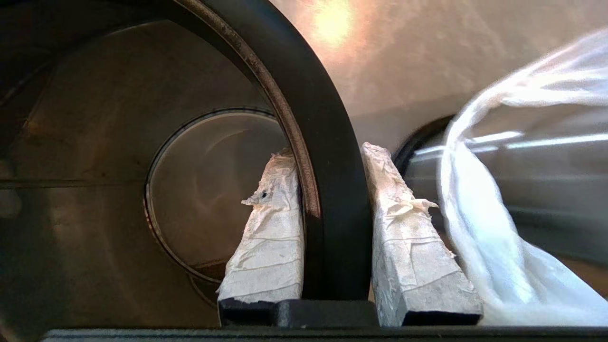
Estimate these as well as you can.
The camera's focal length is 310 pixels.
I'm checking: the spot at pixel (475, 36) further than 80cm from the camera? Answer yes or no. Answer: No.
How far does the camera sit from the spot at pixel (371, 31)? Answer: Approximately 43.6cm.
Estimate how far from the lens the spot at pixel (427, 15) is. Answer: Approximately 43.7cm.
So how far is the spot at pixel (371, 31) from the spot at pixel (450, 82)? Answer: Approximately 13.2cm.
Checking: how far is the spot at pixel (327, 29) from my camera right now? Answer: Approximately 43.7cm.
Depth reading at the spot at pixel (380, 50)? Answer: Approximately 43.2cm.
